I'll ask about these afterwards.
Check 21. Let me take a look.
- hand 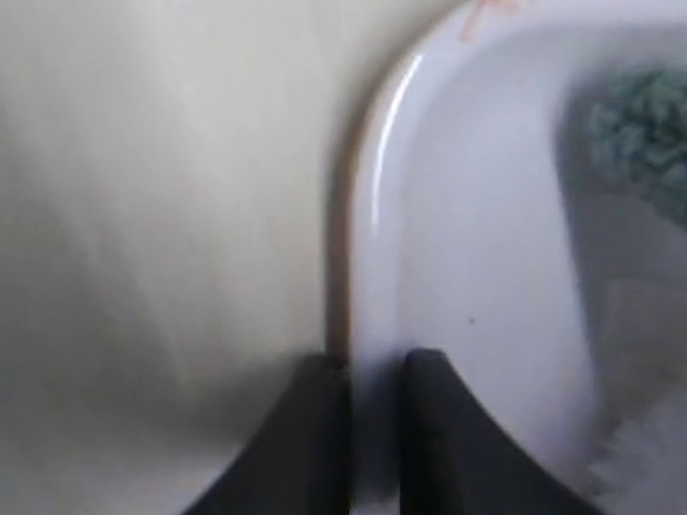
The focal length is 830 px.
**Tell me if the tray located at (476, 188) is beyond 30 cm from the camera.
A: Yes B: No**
B: No

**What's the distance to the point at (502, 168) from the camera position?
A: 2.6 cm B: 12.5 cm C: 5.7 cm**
B: 12.5 cm

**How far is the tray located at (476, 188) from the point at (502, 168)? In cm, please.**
0.5 cm

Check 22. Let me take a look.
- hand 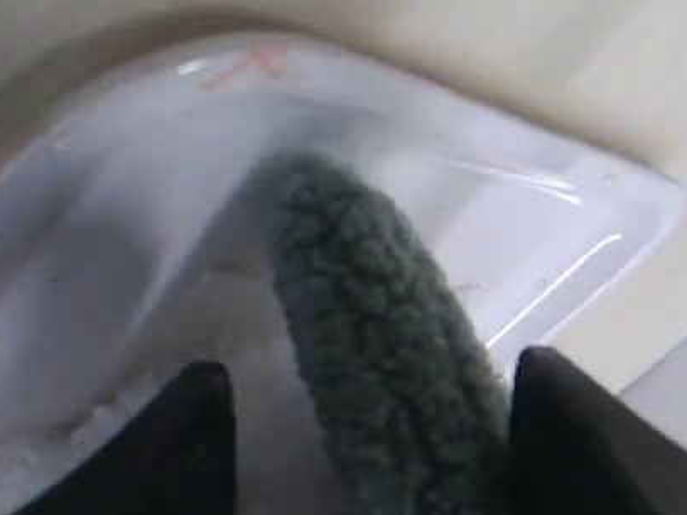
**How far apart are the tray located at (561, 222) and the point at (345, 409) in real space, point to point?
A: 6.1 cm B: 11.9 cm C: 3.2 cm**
B: 11.9 cm

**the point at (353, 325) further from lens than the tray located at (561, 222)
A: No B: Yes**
A: No

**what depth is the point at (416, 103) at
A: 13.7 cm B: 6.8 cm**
A: 13.7 cm

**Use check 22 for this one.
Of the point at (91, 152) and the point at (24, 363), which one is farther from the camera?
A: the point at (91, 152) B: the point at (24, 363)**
B: the point at (24, 363)

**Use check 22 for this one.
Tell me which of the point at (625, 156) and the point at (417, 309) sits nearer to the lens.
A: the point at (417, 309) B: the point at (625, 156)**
A: the point at (417, 309)

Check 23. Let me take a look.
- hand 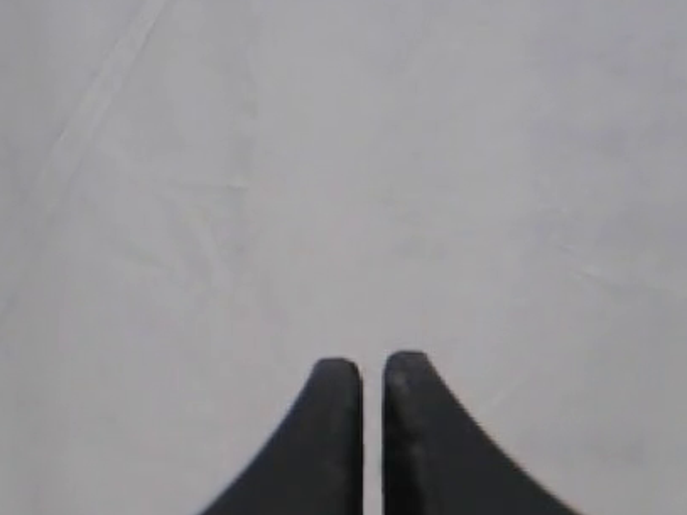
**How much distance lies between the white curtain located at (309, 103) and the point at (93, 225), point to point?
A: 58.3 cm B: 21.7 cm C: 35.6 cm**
B: 21.7 cm

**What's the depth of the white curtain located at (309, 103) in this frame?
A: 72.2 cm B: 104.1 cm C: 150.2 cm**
A: 72.2 cm

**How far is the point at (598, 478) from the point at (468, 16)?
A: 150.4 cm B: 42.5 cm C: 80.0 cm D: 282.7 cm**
B: 42.5 cm

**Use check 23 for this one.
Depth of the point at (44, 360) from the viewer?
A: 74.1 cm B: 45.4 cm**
A: 74.1 cm

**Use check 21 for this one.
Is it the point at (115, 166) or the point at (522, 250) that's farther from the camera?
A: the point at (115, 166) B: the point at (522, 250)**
B: the point at (522, 250)

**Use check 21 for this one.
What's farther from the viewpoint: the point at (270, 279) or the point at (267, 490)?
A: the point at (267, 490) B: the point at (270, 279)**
B: the point at (270, 279)

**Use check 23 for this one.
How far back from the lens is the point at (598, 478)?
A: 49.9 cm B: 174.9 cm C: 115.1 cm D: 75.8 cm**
D: 75.8 cm

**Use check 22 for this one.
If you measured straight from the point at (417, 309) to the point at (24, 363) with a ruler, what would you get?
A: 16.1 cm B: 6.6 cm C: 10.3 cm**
B: 6.6 cm

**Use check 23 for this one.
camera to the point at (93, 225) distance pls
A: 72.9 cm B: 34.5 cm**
A: 72.9 cm

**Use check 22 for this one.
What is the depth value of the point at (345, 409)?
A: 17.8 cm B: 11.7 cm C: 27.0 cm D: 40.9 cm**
B: 11.7 cm

